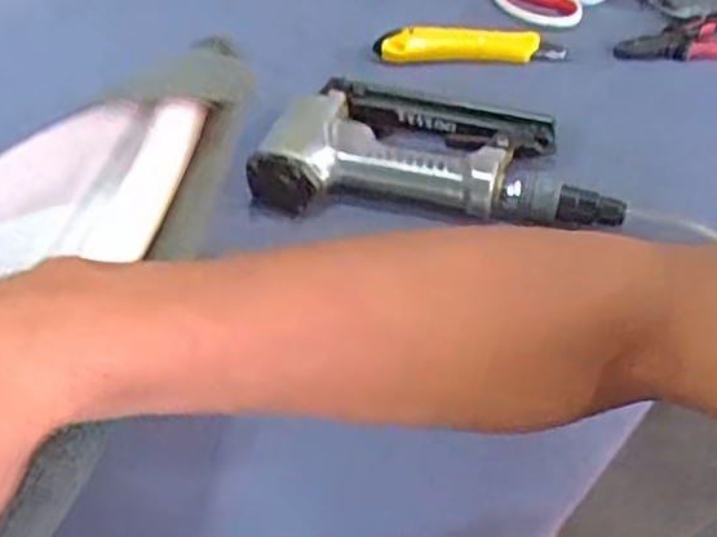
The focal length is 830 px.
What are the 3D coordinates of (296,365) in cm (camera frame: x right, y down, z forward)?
(-2.0, 3.1, 26.5)

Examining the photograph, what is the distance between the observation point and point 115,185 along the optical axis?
363 millimetres

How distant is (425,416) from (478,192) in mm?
283

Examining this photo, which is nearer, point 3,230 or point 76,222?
point 3,230

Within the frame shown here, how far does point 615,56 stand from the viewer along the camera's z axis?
0.650 m

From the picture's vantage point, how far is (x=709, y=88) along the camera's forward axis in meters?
0.635

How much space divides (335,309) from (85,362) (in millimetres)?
81

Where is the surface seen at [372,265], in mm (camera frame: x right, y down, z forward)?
(5, -1, 285)

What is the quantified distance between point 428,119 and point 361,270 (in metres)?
0.358

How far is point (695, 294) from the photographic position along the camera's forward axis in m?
0.295

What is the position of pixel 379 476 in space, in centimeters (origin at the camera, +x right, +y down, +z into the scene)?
(1.1, 10.8, 42.9)

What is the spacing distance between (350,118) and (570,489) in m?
0.317

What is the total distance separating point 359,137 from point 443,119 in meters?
0.067

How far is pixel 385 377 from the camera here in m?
0.281

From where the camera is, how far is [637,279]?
0.301 m

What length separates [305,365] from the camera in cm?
26.7

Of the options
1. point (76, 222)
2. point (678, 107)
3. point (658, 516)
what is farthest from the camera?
point (658, 516)

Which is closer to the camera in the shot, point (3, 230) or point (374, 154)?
point (3, 230)

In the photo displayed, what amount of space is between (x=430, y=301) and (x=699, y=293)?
10.0cm

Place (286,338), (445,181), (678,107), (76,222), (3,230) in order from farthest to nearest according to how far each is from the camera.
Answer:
(678,107), (445,181), (76,222), (3,230), (286,338)

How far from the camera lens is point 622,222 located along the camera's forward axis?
536 millimetres

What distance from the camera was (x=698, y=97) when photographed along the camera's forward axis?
632 millimetres

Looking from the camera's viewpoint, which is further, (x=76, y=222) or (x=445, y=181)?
(x=445, y=181)
